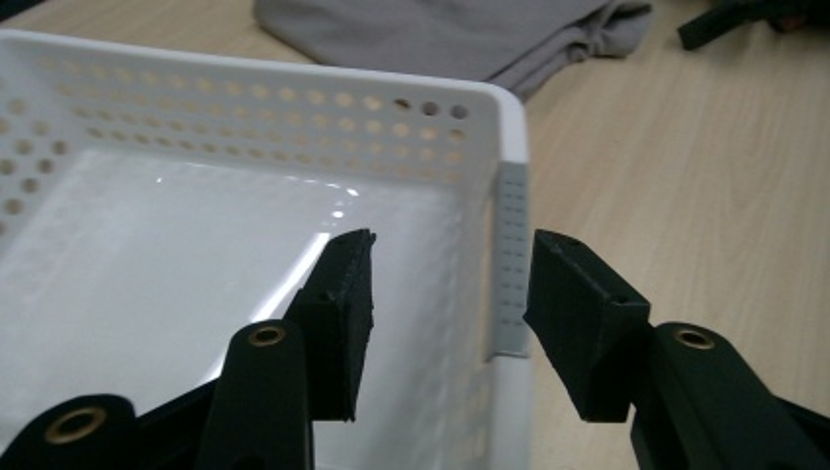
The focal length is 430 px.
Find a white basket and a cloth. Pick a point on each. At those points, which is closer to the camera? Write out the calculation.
White basket: at (190, 163), depth ≈ 26.4 cm
Cloth: at (496, 42), depth ≈ 31.0 cm
Comparison: 26.4 < 31.0
Answer: white basket
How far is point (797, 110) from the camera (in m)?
0.308
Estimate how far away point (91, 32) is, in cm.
33.4
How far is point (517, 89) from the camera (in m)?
0.302
